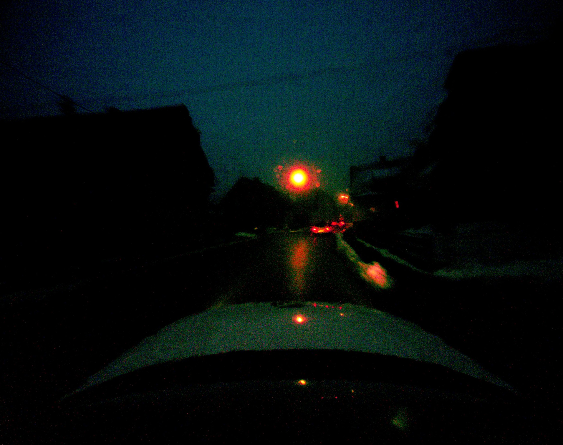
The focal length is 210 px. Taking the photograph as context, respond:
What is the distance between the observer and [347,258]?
312 inches

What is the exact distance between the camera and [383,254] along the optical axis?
8.63 metres

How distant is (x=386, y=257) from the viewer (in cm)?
796

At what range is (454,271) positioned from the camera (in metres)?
5.02

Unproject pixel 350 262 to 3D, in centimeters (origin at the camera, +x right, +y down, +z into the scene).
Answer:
(225, 139, 726)

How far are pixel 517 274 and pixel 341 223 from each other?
2815cm

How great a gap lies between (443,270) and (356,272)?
6.65 feet

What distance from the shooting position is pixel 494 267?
4.92 m

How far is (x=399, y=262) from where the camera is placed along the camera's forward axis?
6941 millimetres

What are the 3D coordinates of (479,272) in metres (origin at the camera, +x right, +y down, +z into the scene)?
(4.45, 1.15, 4.84)

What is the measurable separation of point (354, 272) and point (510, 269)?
136 inches

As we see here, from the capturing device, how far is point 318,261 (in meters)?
8.28

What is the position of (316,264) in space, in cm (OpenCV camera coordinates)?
(112, 153, 756)

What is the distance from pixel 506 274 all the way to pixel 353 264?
3.47 meters

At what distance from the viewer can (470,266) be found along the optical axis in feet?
16.3

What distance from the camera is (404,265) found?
6468 mm
